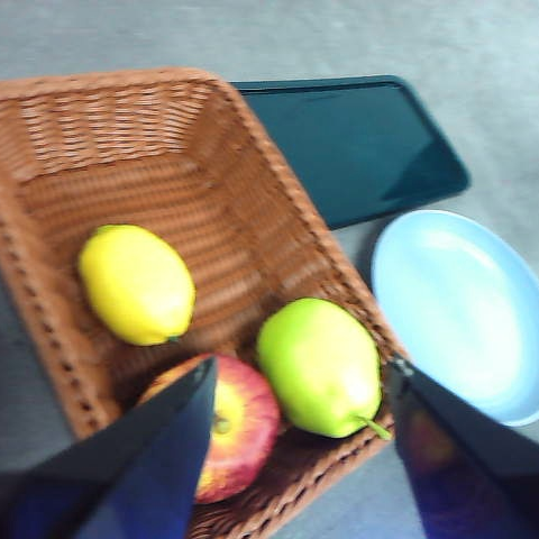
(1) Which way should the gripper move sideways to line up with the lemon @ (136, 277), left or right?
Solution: left
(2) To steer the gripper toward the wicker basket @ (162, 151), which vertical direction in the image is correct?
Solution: up
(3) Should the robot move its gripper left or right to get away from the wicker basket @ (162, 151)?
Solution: right
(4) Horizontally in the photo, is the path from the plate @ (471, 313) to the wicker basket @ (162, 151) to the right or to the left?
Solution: left
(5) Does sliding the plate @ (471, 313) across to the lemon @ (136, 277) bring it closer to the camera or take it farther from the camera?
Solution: closer
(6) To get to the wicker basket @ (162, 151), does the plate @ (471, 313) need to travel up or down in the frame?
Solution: up
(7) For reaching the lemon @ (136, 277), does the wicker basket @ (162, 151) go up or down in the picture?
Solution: down
